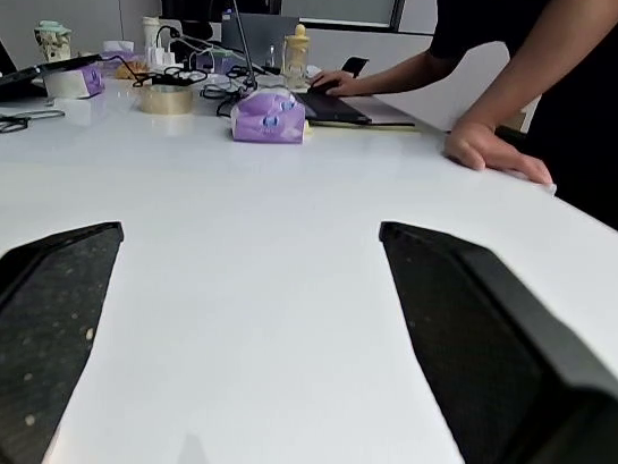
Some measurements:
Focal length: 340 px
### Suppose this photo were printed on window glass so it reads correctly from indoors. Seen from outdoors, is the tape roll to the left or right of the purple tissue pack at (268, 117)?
Right.

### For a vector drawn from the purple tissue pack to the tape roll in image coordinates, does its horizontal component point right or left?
Left.

